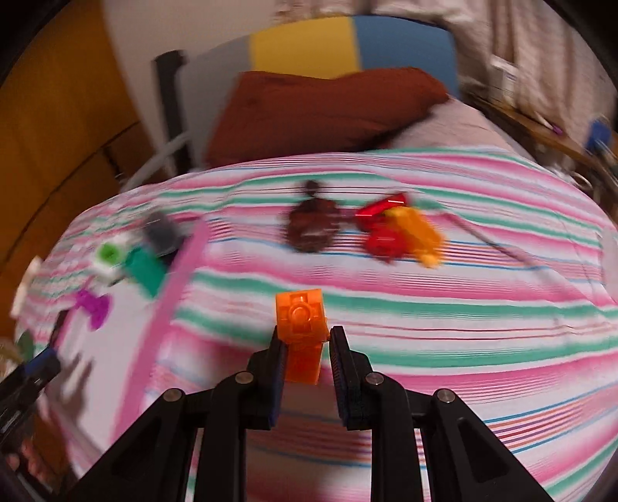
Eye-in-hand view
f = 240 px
How far from the camera would you say point (x=375, y=98) is?
[A] 35 centimeters
[B] 24 centimeters
A
Estimate how far from the lens point (x=303, y=245) is.
[A] 47 centimeters
[B] 22 centimeters
B
Let me know the depth of point (x=464, y=105).
[A] 9 centimeters
[B] 42 centimeters
[C] 19 centimeters
B
how far is it point (x=410, y=272) to point (x=464, y=105)
[A] 128 centimeters
[B] 28 centimeters
[C] 59 centimeters
C
I want to know how far point (x=339, y=247) is from the camera.
[A] 195 centimeters
[B] 23 centimeters
[C] 47 centimeters
[D] 95 centimeters
B
I'd like the distance from the camera to point (x=410, y=272).
[A] 6 centimeters
[B] 11 centimeters
[C] 20 centimeters
C
Which one is more in the foreground, point (x=487, y=294) or point (x=253, y=459)?
[A] point (x=487, y=294)
[B] point (x=253, y=459)
B
Measure how far point (x=253, y=459) and point (x=375, y=98) are from each other.
[A] 32 centimeters
[B] 54 centimeters
B
